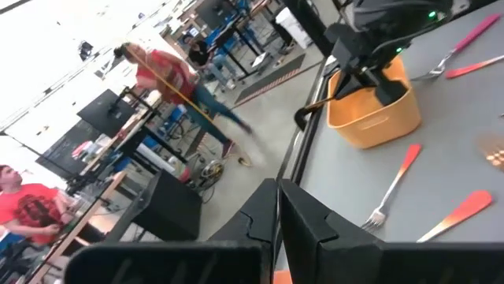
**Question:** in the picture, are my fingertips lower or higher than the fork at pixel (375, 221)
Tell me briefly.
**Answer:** In the picture, the fingertips appear higher than the fork at pixel (375, 221).

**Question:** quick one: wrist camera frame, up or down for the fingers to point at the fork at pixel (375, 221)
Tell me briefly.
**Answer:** Down in the wrist-cam view.

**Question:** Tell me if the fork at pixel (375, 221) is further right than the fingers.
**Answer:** Yep.

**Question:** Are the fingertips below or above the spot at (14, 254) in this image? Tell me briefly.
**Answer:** In the image, the fingertips are above the spot at (14, 254).

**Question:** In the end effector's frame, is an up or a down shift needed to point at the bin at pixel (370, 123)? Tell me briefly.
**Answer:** You'd move down.

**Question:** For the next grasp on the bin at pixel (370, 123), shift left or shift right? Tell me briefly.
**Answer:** It's right for the bin at pixel (370, 123).

